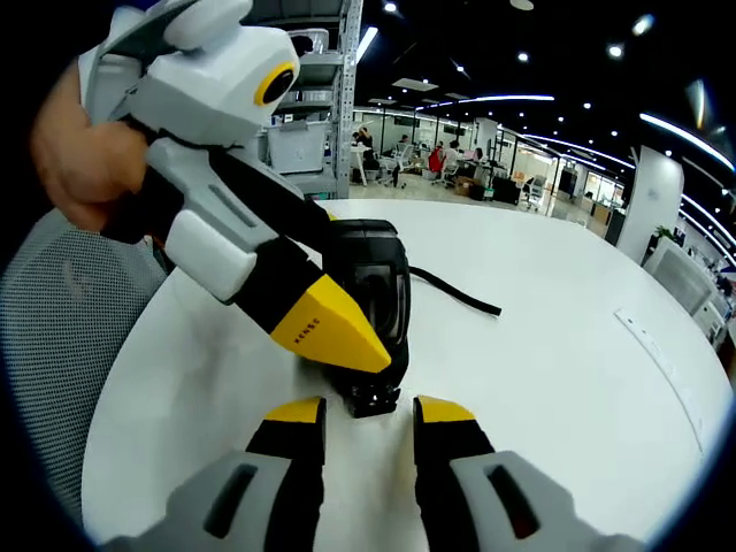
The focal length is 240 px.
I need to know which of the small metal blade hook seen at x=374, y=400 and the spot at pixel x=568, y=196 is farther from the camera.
The spot at pixel x=568, y=196.
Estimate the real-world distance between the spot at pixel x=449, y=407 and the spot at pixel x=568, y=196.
~722.0 cm.
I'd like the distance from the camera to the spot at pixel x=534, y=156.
~465.1 cm.
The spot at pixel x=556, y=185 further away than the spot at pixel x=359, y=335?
Yes.
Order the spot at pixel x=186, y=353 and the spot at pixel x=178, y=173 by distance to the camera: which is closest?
The spot at pixel x=178, y=173.
